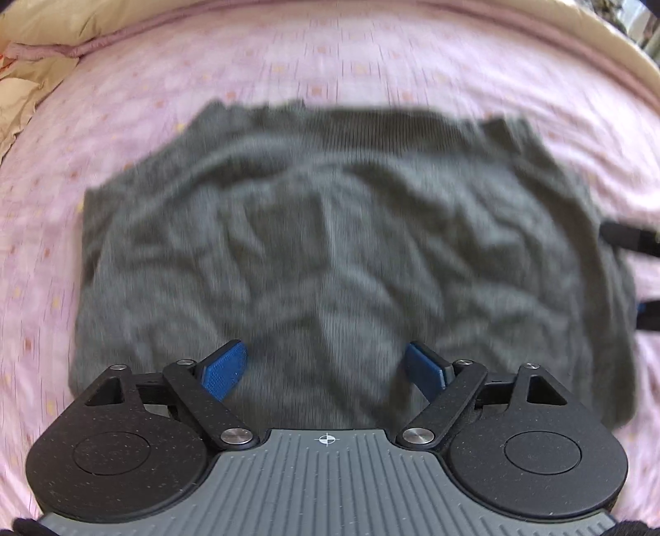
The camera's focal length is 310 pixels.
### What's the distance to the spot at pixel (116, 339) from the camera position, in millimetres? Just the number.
148

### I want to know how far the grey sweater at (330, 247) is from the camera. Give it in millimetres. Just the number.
169

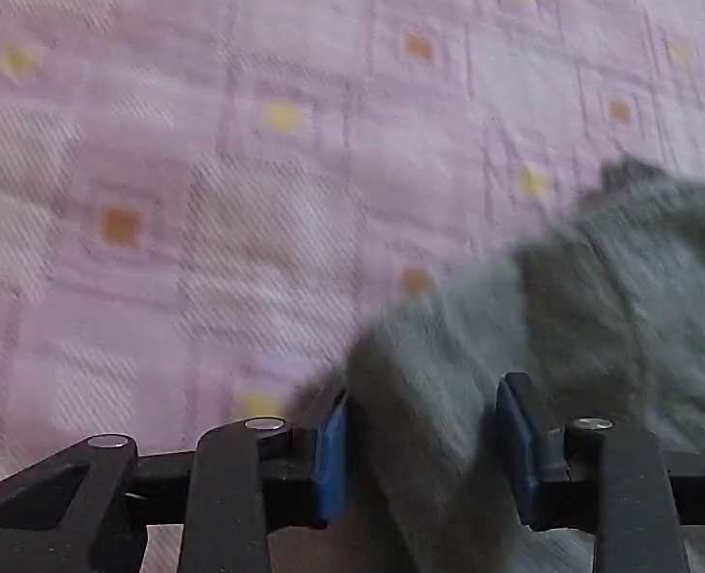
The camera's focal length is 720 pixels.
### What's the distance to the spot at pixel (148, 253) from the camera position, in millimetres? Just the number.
178

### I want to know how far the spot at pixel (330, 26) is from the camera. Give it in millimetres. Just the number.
220

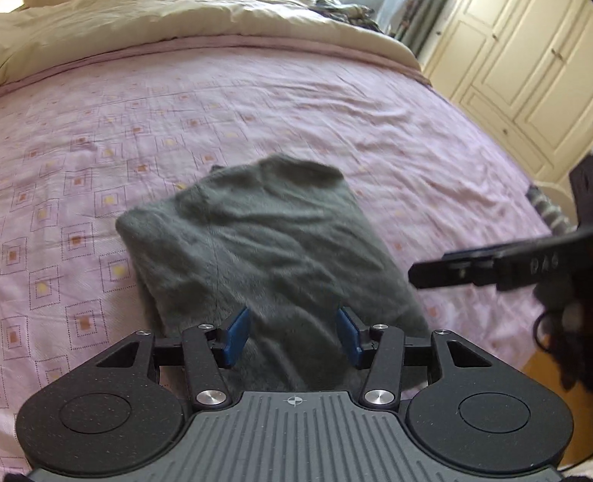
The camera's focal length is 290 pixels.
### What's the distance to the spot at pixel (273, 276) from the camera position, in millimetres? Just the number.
200

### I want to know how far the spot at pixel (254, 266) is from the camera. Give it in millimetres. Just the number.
200

